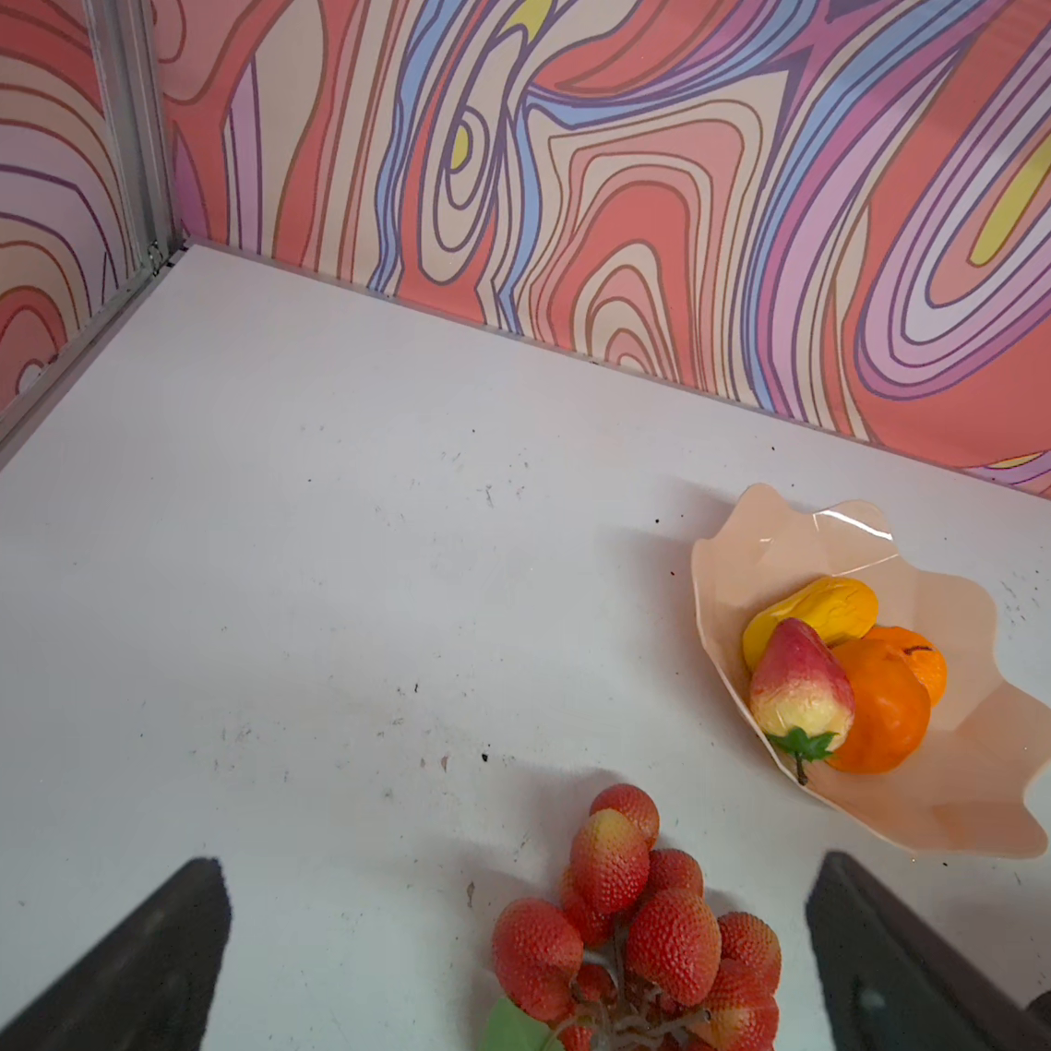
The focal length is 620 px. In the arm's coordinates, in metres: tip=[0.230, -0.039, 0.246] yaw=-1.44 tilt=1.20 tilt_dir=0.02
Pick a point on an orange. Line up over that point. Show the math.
Orange: pixel (925, 659)
Going straight down, the gripper lands at: (349, 1048)
Error right in the image: about 0.349 m
Error up in the image: about 0.196 m
Image right, in the arm's axes = (cos(yaw), sin(yaw)) = (cos(-1.44), sin(-1.44)) = (0.130, -0.991)
Image up, in the arm's axes = (-sin(yaw), cos(yaw)) = (0.991, 0.130)
Move = error right * image right + error up * image up = 0.349 * (0.130, -0.991) + 0.196 * (0.991, 0.130) = (0.240, -0.320) m
Target = tip + move = (0.230, -0.039) + (0.240, -0.320) = (0.470, -0.359) m
Distance to move = sqrt(0.240^2 + (-0.320)^2) = 0.400 m
Lined up before moving (within 0.02 m)? 0.400 >= 0.02, so no
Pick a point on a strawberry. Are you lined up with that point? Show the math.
Strawberry: pixel (673, 932)
Going straight down, the gripper lands at: (349, 1048)
Error right in the image: about 0.119 m
Error up in the image: about 0.032 m
Image right, in the arm's axes = (cos(yaw), sin(yaw)) = (cos(-1.44), sin(-1.44)) = (0.130, -0.991)
Image up, in the arm's axes = (-sin(yaw), cos(yaw)) = (0.991, 0.130)
Move = error right * image right + error up * image up = 0.119 * (0.130, -0.991) + 0.032 * (0.991, 0.130) = (0.047, -0.114) m
Target = tip + move = (0.230, -0.039) + (0.047, -0.114) = (0.277, -0.153) m
Distance to move = sqrt(0.047^2 + (-0.114)^2) = 0.123 m
Lined up (within 0.02 m)? 0.123 >= 0.02, so no
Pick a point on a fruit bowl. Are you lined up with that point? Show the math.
Fruit bowl: pixel (949, 805)
Going straight down, the gripper lands at: (349, 1048)
Error right in the image: about 0.345 m
Error up in the image: about 0.114 m
Image right, in the arm's axes = (cos(yaw), sin(yaw)) = (cos(-1.44), sin(-1.44)) = (0.130, -0.991)
Image up, in the arm's axes = (-sin(yaw), cos(yaw)) = (0.991, 0.130)
Move = error right * image right + error up * image up = 0.345 * (0.130, -0.991) + 0.114 * (0.991, 0.130) = (0.158, -0.327) m
Target = tip + move = (0.230, -0.039) + (0.158, -0.327) = (0.388, -0.366) m
Distance to move = sqrt(0.158^2 + (-0.327)^2) = 0.363 m
Lined up (within 0.02 m)? 0.363 >= 0.02, so no
